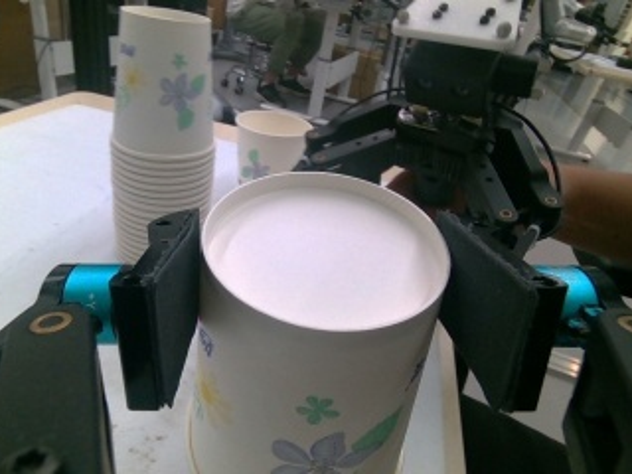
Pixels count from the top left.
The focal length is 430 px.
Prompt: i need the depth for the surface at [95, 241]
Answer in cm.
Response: 32.8 centimeters

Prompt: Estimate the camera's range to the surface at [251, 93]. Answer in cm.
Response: 301.0 centimeters

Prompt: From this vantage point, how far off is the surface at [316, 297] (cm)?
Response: 8.0 centimeters

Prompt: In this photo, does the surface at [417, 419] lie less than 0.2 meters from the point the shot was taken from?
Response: no

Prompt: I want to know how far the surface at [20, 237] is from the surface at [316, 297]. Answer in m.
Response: 0.328 meters

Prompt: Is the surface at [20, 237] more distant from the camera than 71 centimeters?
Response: no

